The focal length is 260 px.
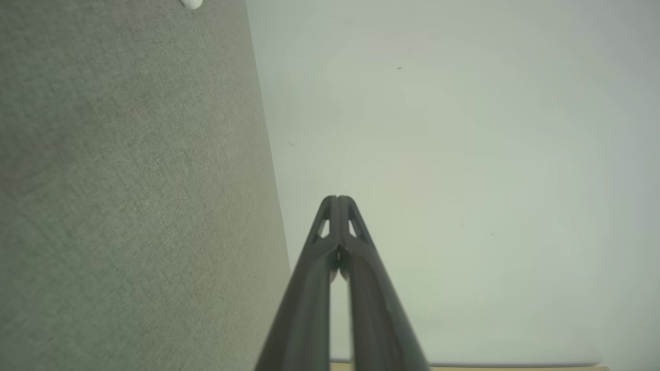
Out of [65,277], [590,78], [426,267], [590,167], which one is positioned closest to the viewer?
[65,277]

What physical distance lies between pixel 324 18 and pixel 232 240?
1.515 ft

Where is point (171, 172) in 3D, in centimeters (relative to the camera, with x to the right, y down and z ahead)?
(-11.4, -0.9, 18.5)

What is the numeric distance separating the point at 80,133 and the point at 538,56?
0.674 meters

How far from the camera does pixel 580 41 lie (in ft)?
1.537

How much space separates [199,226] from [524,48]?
0.623 meters

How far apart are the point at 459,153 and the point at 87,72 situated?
62.1cm

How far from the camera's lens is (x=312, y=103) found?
0.586m

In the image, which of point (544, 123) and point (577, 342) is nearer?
point (544, 123)

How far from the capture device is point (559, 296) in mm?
734

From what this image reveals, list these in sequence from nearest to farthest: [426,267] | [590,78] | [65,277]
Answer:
[65,277] → [590,78] → [426,267]

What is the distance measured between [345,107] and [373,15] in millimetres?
179

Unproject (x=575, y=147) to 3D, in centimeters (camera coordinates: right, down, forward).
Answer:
(53.6, -8.4, 55.4)

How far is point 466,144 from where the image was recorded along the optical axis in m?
0.579

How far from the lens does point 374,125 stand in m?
0.583

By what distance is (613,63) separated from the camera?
47.3cm

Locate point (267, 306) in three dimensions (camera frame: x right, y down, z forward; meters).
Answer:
(-0.103, 0.201, 0.419)

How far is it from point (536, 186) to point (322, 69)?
56.1cm

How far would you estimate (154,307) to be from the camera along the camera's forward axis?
0.170 meters

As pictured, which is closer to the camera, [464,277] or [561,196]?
[561,196]

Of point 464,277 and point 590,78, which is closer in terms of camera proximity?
point 590,78

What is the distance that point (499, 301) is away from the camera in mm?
764

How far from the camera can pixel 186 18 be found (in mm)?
201
